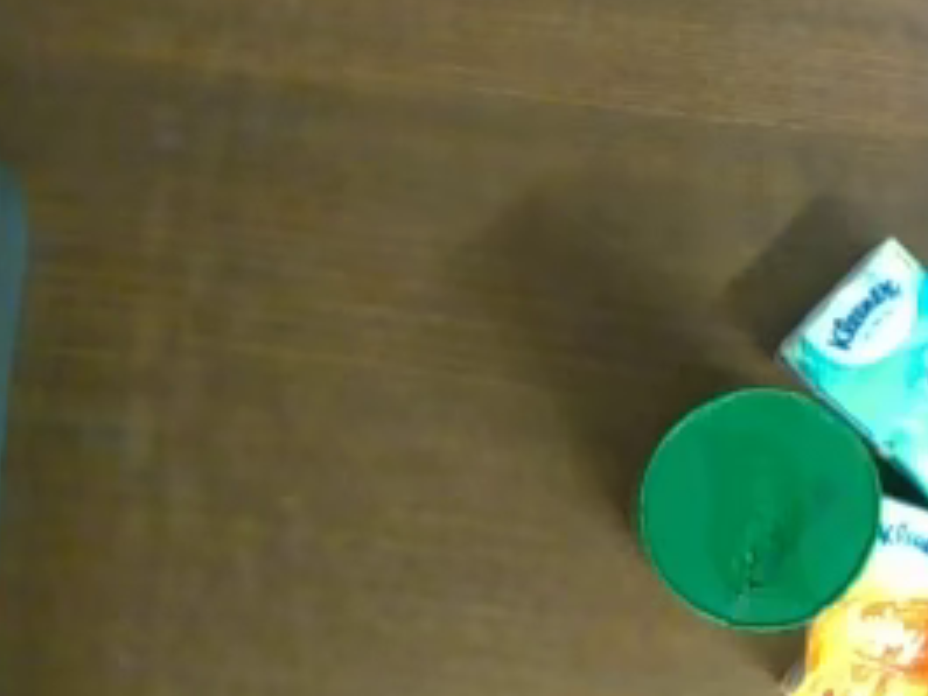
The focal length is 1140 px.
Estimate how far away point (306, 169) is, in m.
0.400
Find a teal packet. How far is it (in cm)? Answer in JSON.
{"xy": [891, 351], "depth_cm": 36.0}
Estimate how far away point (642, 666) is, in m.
0.392
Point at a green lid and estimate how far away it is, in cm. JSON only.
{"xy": [758, 501], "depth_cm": 31.0}
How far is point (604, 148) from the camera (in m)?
0.396
